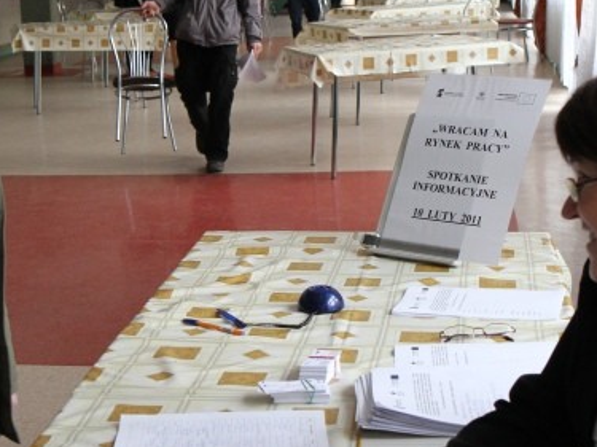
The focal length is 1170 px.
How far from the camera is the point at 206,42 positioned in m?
6.66

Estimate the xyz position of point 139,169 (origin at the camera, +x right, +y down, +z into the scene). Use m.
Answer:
(-0.97, -0.33, 7.03)

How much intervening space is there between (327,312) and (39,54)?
7.83 m

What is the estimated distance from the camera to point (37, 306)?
440 centimetres

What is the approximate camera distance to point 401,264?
8.15ft

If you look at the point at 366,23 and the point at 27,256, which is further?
the point at 366,23

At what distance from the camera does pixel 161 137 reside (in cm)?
818

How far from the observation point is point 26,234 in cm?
549

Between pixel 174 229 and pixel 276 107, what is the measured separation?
13.4 ft

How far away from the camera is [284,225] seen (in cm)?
544

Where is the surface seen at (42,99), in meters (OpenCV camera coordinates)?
(-2.32, -1.12, 10.42)

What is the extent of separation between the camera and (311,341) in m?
2.02

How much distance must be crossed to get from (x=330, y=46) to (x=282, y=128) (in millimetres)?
1438

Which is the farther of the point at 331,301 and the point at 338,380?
the point at 331,301

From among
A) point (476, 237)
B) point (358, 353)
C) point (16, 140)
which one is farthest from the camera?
point (16, 140)

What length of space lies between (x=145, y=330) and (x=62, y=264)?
9.75 ft

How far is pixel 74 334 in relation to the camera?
13.4 ft

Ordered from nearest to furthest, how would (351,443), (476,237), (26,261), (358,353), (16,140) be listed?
(351,443)
(358,353)
(476,237)
(26,261)
(16,140)

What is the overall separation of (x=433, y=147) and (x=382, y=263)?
0.28 metres

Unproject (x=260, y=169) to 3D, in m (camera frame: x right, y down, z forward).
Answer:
(-0.23, -0.32, 6.87)

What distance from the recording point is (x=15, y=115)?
949 cm

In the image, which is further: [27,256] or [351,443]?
[27,256]

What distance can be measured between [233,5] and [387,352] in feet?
16.2
